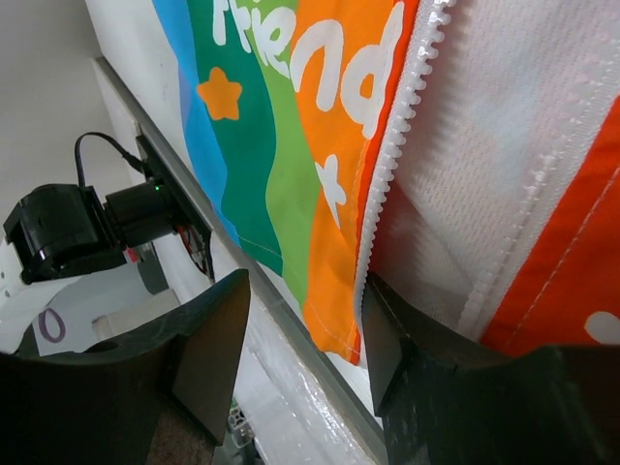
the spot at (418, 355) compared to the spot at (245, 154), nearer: The spot at (418, 355)
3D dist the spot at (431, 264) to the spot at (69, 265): 351 mm
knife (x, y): Not visible
